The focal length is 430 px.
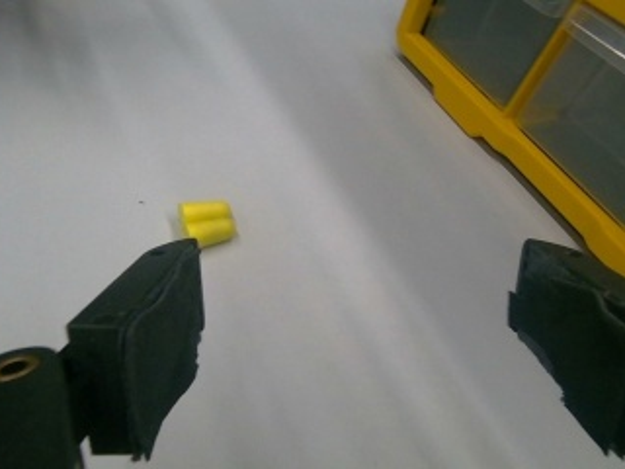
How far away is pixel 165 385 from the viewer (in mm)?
74

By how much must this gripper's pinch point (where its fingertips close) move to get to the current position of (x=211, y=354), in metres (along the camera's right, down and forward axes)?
(-0.051, 0.041, 0.057)

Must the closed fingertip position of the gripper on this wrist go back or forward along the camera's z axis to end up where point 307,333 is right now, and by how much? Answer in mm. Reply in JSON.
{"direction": "forward", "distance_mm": 72}

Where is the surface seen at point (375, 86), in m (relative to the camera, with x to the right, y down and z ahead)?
(0.051, -0.118, 0.338)

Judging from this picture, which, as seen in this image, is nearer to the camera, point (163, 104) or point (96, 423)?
point (96, 423)

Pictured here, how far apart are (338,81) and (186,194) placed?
0.171 meters

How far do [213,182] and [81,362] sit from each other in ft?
0.569

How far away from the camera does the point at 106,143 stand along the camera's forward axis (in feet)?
0.753

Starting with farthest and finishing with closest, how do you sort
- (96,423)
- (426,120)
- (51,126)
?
(426,120), (51,126), (96,423)

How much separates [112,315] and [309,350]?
0.124m

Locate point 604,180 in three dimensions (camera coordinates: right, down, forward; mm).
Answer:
(175, -32, 249)

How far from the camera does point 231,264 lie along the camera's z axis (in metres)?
0.198

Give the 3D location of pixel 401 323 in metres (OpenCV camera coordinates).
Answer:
(0.042, 0.042, 0.198)

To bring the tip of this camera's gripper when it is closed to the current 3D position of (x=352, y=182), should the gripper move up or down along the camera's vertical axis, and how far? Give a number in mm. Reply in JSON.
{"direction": "up", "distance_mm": 38}

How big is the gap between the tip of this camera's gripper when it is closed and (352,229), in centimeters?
11.9

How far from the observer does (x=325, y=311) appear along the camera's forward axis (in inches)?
7.61

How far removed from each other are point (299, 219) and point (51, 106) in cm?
15.3

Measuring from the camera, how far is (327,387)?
171 mm

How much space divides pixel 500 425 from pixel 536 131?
0.646 feet

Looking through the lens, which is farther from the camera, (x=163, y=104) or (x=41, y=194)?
(x=163, y=104)

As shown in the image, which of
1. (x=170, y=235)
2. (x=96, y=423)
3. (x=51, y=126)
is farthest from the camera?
(x=51, y=126)

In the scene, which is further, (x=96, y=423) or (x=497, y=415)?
(x=497, y=415)

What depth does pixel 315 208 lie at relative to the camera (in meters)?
0.235

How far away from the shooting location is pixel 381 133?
0.973ft

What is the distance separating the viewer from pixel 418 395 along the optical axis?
0.178m

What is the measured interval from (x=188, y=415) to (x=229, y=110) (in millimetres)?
189

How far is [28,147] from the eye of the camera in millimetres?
215
